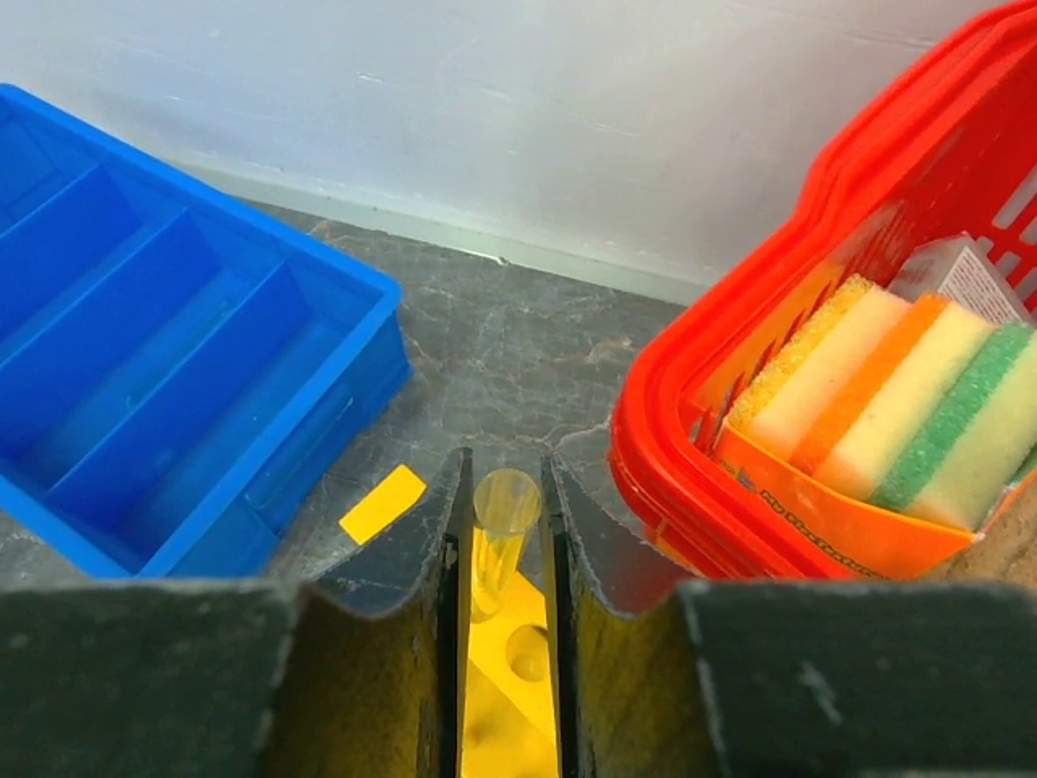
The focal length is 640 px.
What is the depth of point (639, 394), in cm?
13.7
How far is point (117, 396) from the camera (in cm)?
40.1
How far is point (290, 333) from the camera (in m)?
0.420
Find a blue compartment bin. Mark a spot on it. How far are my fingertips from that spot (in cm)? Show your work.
Where the fingertips would meet: pixel (506, 466), depth ≈ 14.9 cm
Blue compartment bin: pixel (196, 352), depth ≈ 35.3 cm
Forward = object depth − fingertip depth = 35.3 − 14.9 = 20.4 cm
Right of the fingertips ≈ -17.6 cm
Down from the fingertips ≈ -3.9 cm
Distance = √(forward² + right² + down²) = √(20.4² + (-17.6)² + (-3.9)²) = 27.2 cm
